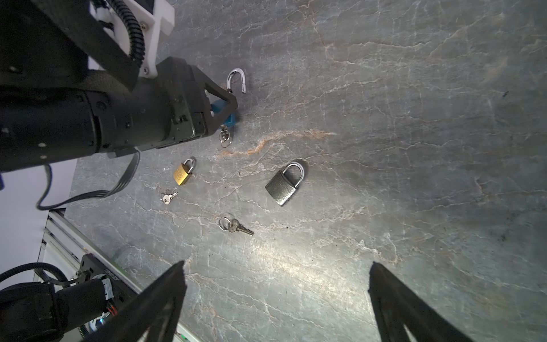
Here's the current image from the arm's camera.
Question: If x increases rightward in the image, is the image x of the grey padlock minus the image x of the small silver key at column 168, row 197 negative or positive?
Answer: positive

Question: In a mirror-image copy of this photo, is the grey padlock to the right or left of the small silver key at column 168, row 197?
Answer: left

